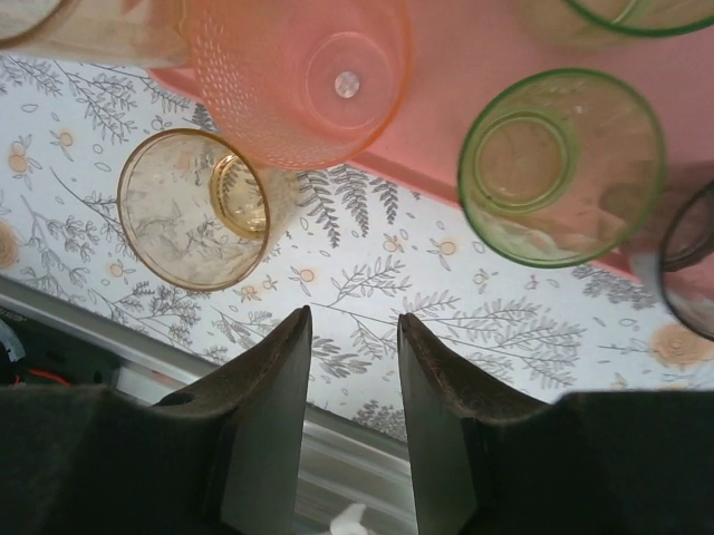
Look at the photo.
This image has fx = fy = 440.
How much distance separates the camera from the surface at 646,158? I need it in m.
Maybe 0.162 m.
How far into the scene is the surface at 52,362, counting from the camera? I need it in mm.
Roughly 322 mm.
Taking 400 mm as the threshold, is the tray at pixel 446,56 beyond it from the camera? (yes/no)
No
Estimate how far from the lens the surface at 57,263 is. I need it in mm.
307 mm.
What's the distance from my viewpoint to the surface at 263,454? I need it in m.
About 0.075 m from the camera.
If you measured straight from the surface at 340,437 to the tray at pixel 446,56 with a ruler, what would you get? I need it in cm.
My estimate is 25.3 cm.
